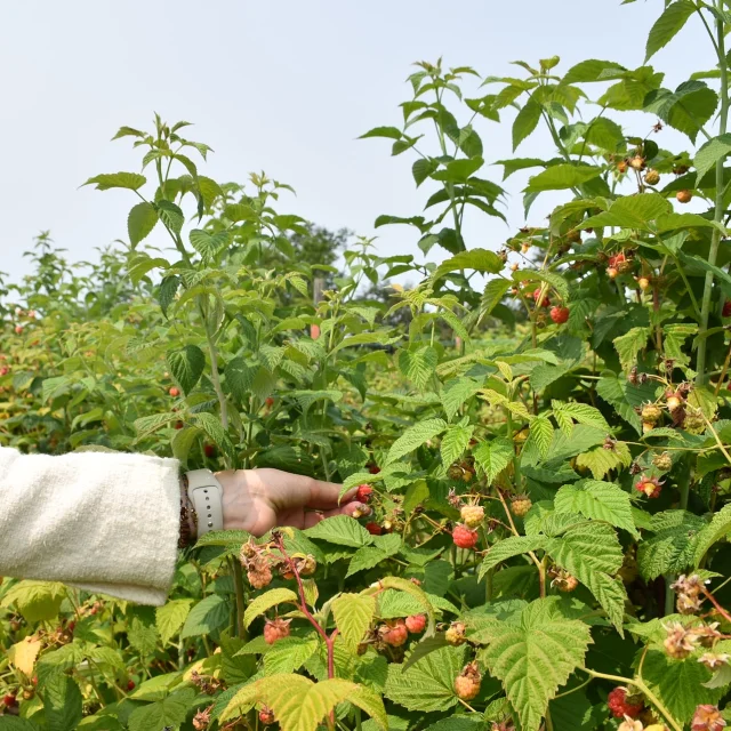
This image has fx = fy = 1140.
Say the depth of the white wristwatch. About 1.123 m
Say the depth of the bracelet. About 1.123 m
Say the depth of the green leaf at (427,681). About 0.931 m
Estimate the real-world distance between the green leaf at (427,681) and the bracelet at (186,517). About 0.316 m
